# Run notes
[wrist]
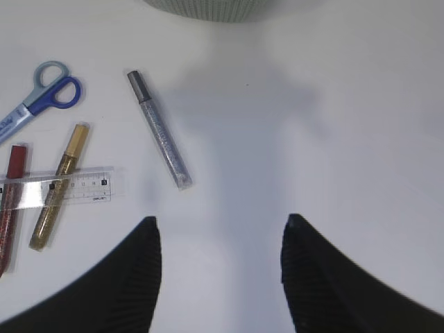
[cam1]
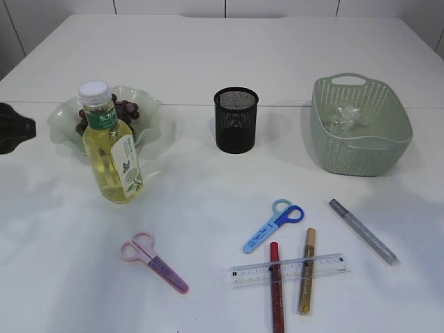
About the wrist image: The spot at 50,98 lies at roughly 34.7 cm from the camera.
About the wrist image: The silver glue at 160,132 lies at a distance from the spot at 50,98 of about 11.6 cm.
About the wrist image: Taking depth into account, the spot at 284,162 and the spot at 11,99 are 28.8 cm apart.
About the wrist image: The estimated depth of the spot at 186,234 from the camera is 34.9 cm.
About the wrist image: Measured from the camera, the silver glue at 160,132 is 34.3 cm away.
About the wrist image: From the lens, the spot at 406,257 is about 35.3 cm away.
